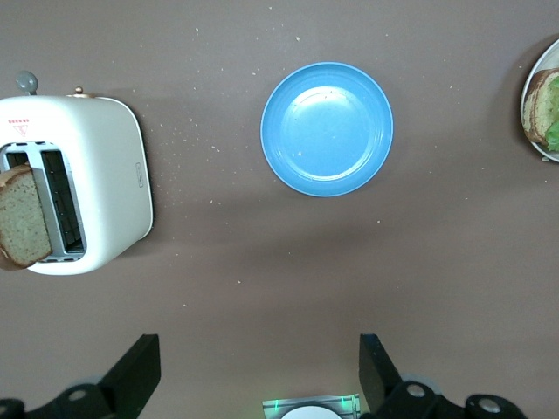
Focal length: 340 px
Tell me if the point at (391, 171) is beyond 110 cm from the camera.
no
